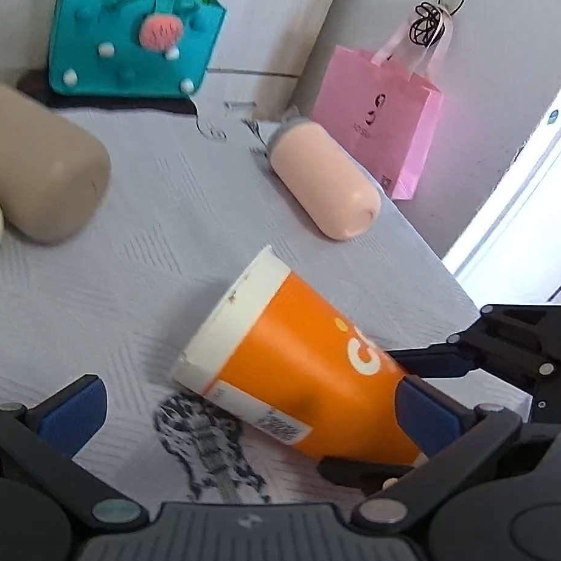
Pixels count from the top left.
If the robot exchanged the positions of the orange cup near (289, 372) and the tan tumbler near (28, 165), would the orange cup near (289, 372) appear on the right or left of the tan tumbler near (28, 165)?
Left

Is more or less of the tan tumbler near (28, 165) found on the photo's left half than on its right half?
More

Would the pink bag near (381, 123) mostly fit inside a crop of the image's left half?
No

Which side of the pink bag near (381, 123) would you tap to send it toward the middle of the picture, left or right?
Right

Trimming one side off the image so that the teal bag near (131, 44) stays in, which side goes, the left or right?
Right

